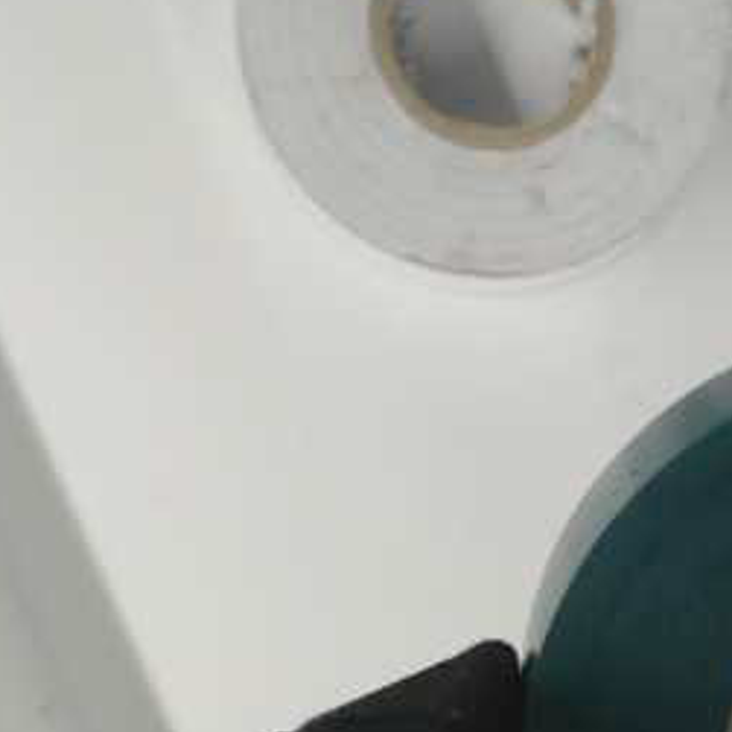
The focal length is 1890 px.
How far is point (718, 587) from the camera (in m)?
0.143
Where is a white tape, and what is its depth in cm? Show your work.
Location: (491, 88)
Edges: (252, 94), (724, 94)
Apparent span = 724 − 252 = 472 px
Actual span ≈ 7.1 cm
Depth = focal length × actual span / apparent span = 1890 × 7.1 / 472 = 28.4 cm
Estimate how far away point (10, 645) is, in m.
0.298
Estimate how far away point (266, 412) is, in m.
0.302
